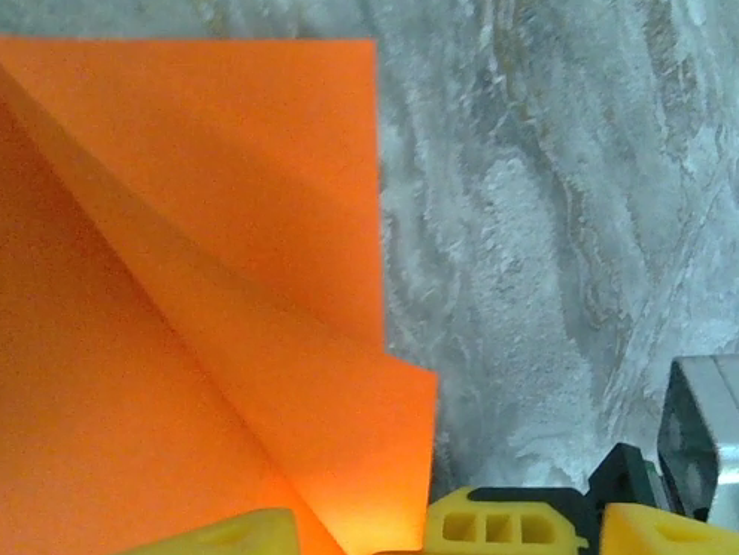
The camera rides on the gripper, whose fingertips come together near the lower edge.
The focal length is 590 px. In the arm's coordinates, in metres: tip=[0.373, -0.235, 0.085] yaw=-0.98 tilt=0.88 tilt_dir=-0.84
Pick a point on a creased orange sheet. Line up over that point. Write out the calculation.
Creased orange sheet: at (172, 366)
Spot straight below the gripper: (239, 419)
Gap right in the image ≈ -0.012 m
Gap up in the image ≈ 0.016 m
Image right, in the arm's axes = (cos(yaw), sin(yaw)) = (cos(-0.98), sin(-0.98)) = (0.557, -0.830)
Image up, in the arm's axes = (-sin(yaw), cos(yaw)) = (0.830, 0.557)
Move = gap right · image right + gap up · image up = -0.012 · (0.557, -0.830) + 0.016 · (0.830, 0.557) = (0.007, 0.019) m
Target = tip + move = (0.373, -0.235) + (0.007, 0.019) = (0.380, -0.216) m
Distance to move = √(0.007² + 0.019²) = 0.02025 m
Already lined up (within 0.02 m)? 0.02025 ≥ 0.02, so no
